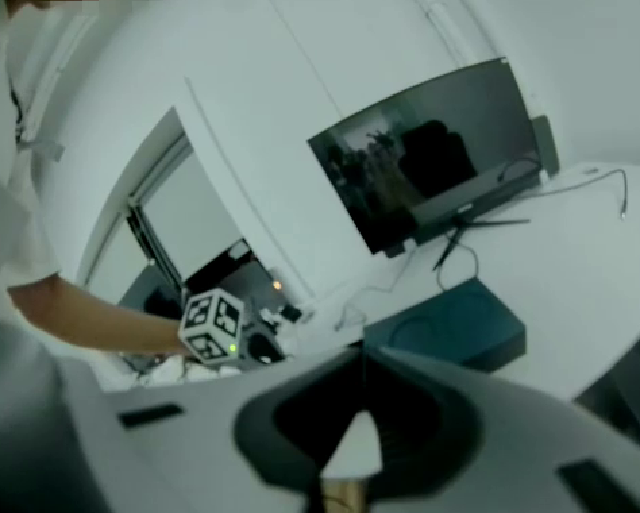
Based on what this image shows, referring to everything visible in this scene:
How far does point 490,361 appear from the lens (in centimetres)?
19.2

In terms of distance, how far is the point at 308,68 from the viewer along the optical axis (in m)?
0.592

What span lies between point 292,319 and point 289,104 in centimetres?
73.9

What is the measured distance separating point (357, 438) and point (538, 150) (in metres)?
0.830

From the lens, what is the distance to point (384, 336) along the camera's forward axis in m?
0.324

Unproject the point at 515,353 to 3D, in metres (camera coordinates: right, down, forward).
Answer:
(0.257, 0.138, 0.184)

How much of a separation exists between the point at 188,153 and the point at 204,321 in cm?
105.2

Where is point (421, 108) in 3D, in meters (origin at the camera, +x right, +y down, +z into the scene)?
(0.228, -0.360, 0.382)

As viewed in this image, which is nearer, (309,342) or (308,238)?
(309,342)

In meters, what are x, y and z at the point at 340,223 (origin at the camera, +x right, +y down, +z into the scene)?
(0.077, -0.126, 0.766)

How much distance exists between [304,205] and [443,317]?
62.1cm

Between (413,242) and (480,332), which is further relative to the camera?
(413,242)

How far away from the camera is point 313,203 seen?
0.756 m

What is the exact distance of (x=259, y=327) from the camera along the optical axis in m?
0.381

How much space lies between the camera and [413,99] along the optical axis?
377 millimetres

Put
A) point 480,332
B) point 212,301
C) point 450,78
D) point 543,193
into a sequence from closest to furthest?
point 480,332 < point 212,301 < point 450,78 < point 543,193

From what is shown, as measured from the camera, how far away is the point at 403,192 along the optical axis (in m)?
0.481

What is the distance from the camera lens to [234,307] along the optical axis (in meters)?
0.313

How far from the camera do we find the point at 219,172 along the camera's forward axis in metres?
0.756

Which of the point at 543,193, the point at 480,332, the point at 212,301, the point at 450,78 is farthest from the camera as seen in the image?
the point at 543,193

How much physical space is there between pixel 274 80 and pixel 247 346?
846 mm

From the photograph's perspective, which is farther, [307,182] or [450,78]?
[307,182]

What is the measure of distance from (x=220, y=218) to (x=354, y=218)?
77.3 cm
